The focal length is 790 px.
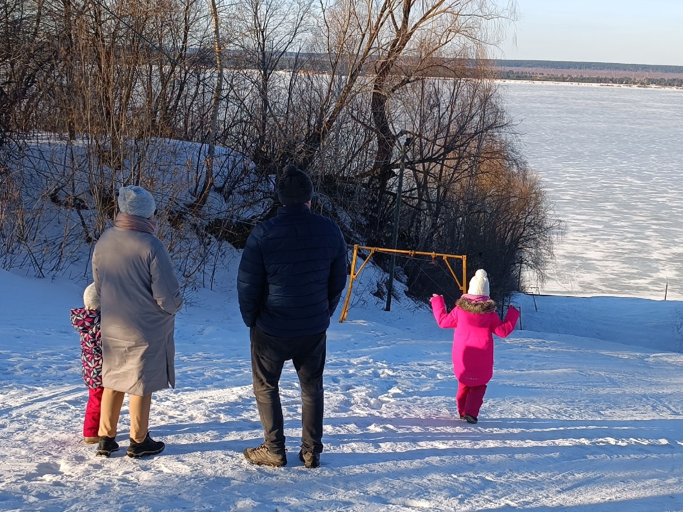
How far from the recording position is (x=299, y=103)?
64.7 ft

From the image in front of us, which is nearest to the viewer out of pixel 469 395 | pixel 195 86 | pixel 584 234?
pixel 469 395

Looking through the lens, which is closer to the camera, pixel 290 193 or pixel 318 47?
pixel 290 193

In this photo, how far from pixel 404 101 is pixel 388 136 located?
1.06 meters

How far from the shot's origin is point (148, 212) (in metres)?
4.54

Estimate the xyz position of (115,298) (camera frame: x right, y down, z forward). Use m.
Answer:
(-1.26, 0.23, 4.57)

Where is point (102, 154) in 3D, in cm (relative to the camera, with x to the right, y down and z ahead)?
(-369, -159, 1257)

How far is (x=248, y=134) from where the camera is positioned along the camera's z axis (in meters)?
19.2

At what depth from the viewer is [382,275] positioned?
1988cm

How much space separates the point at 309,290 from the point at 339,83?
53.1 ft

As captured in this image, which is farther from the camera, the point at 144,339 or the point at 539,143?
the point at 539,143

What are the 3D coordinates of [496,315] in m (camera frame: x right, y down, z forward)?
(1.21, 0.47, 6.10)

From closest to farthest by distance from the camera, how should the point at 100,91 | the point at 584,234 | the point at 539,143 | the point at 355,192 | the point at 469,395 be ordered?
the point at 469,395 → the point at 100,91 → the point at 355,192 → the point at 584,234 → the point at 539,143

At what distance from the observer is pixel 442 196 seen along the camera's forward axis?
960 inches

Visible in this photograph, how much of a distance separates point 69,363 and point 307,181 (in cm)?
388

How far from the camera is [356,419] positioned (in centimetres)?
590

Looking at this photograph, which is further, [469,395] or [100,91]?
[100,91]

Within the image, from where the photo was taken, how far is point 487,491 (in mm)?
4619

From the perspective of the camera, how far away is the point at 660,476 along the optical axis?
4.98 m

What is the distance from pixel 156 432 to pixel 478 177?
72.9 ft

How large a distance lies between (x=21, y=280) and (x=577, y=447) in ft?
26.5

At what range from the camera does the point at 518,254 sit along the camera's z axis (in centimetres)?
3045

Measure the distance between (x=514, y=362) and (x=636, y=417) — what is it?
2522mm
